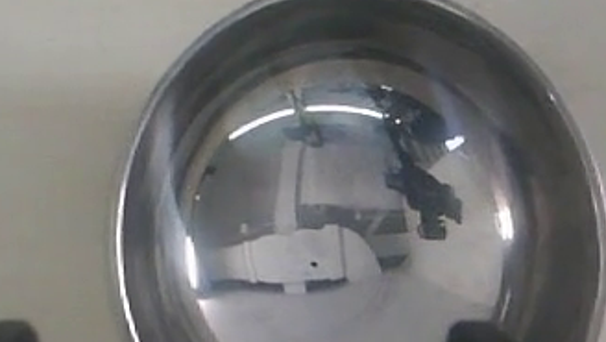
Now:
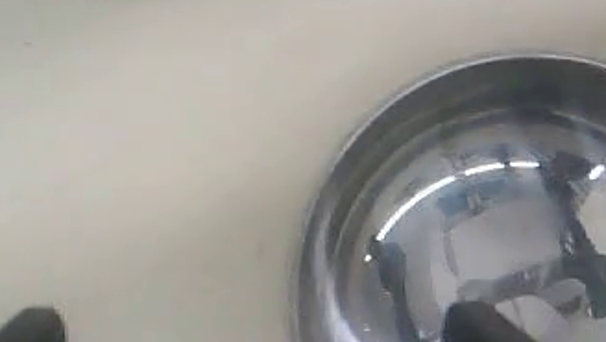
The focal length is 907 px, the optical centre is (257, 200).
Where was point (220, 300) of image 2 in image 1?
hidden
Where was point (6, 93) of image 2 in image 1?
out of view
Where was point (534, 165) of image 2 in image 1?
moved
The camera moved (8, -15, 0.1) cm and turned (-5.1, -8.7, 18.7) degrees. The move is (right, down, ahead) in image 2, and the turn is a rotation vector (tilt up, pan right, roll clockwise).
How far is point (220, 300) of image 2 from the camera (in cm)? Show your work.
Match in image 1: hidden, so can't triangulate
Depth by eye: about 31.1 cm
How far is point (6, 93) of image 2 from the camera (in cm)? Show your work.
Match in image 1: out of view, so can't triangulate
Depth by eye: about 31.4 cm
